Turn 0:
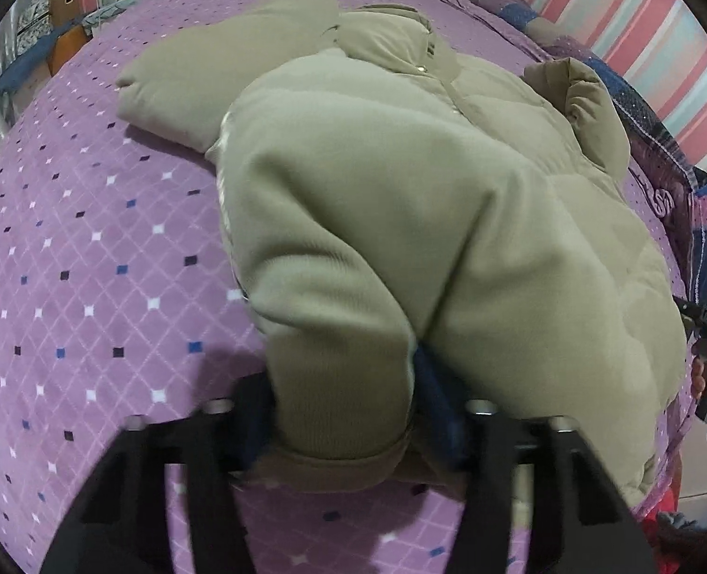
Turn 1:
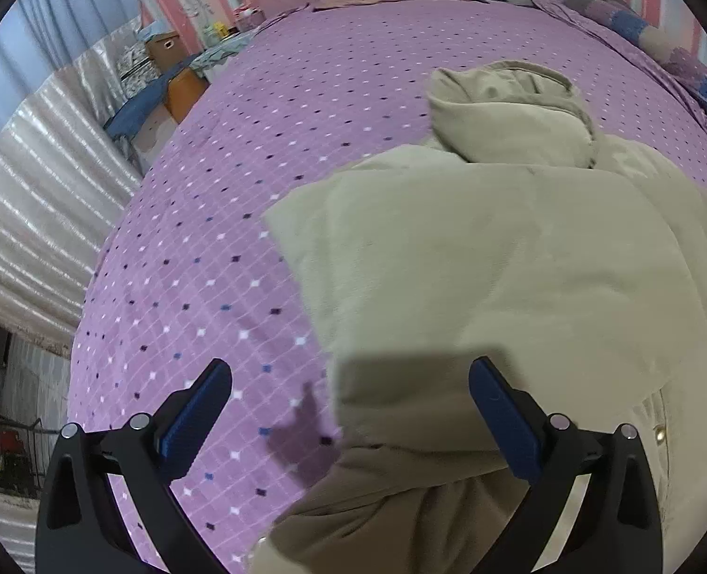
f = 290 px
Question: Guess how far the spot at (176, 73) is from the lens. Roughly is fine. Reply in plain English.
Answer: I'd say 1089 mm.

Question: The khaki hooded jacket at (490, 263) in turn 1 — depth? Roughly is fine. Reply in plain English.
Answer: Roughly 146 mm from the viewpoint.

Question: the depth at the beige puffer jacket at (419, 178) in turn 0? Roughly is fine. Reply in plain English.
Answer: 84 mm, roughly.

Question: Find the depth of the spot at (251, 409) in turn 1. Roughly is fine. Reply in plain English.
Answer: The spot at (251, 409) in turn 1 sits about 207 mm away.

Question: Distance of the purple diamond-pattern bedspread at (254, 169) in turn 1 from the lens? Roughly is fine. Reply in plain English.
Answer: That's 334 mm.

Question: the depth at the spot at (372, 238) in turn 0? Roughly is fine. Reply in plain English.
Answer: That's 87 mm.

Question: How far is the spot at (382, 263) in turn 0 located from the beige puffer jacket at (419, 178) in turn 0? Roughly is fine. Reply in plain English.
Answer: About 29 mm, straight-line.

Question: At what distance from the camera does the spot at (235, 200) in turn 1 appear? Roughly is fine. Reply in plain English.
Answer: The camera is 313 mm from the spot at (235, 200) in turn 1.

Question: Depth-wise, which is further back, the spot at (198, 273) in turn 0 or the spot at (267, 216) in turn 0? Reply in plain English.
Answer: I think the spot at (198, 273) in turn 0.

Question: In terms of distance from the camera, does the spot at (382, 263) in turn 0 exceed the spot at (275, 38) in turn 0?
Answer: nope

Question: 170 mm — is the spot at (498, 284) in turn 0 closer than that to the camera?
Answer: yep

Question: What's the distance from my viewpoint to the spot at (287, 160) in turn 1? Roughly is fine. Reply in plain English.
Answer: That's 328 mm.

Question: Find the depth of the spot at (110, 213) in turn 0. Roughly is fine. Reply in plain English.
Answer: Approximately 147 mm.

